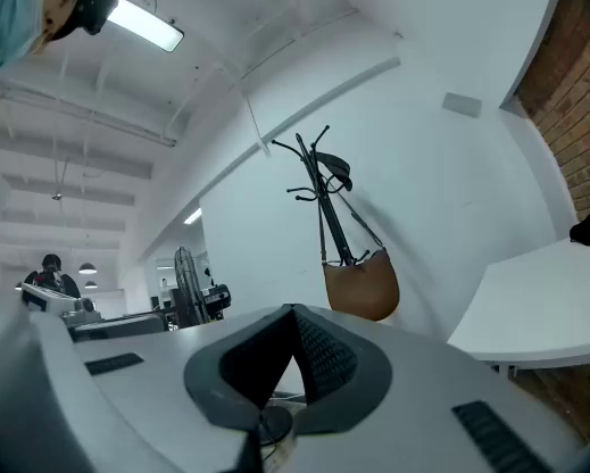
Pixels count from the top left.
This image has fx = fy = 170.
Question: Where along the depth axis is point (301, 163), counting from the camera?
(A) 63.8 inches
(B) 27.8 inches
(C) 42.1 inches
(D) 96.6 inches
Answer: (C) 42.1 inches

Question: Under 10 inches from the camera, the bag @ (364, 284)?
(A) Yes
(B) No
Answer: (B) No

Question: Could you work out the distance between point (301, 163) and the bag @ (364, 284)?
(A) 19.4 inches
(B) 57.3 inches
(C) 98.3 inches
(D) 33.3 inches
Answer: (D) 33.3 inches

Question: What's the distance from my viewpoint to point (422, 106)?
(A) 48.6 inches
(B) 15.1 inches
(C) 27.1 inches
Answer: (C) 27.1 inches

Question: From the camera's point of view, is point (421, 297) or point (219, 281) farther away?
(A) point (219, 281)
(B) point (421, 297)
Answer: (A) point (219, 281)

Question: how far away is point (359, 122) from the camera in this shot
(A) 14.0 inches
(B) 34.5 inches
(C) 8.9 inches
(D) 22.0 inches
Answer: (B) 34.5 inches

Question: Of the two, point (241, 84) and point (422, 252), which is closest to the camera?
(A) point (241, 84)
(B) point (422, 252)
Answer: (B) point (422, 252)

